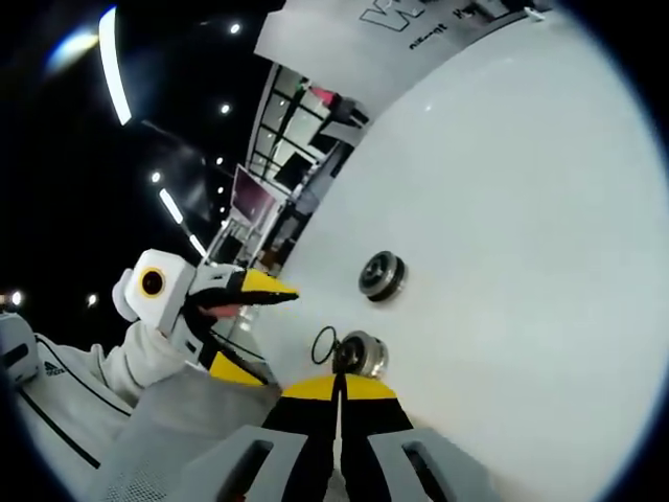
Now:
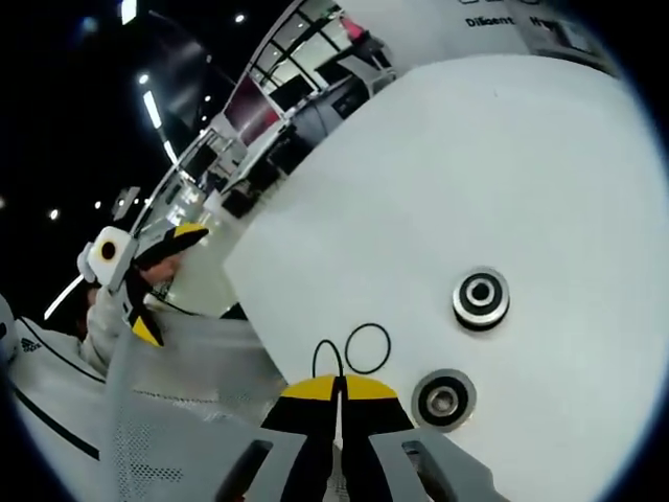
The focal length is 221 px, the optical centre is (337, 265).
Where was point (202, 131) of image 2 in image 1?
[223, 222]
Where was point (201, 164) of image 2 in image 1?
[228, 255]
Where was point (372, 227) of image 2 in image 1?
[334, 262]
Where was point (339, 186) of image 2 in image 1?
[320, 242]
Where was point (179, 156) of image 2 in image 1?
[207, 248]
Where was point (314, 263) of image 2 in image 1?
[302, 301]
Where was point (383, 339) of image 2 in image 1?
[332, 333]
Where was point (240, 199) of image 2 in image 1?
hidden
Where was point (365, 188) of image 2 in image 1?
[334, 237]
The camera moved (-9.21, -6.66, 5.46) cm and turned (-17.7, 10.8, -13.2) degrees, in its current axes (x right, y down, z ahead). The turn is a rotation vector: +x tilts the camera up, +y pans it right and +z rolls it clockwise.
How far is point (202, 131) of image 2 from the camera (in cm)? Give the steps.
Same point in image 1: (223, 222)
Lens distortion: too large to triangulate
Estimated depth ≈ 353.9 cm
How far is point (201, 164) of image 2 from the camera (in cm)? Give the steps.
Same point in image 1: (228, 255)
Lens distortion: too large to triangulate
Estimated depth ≈ 272.7 cm
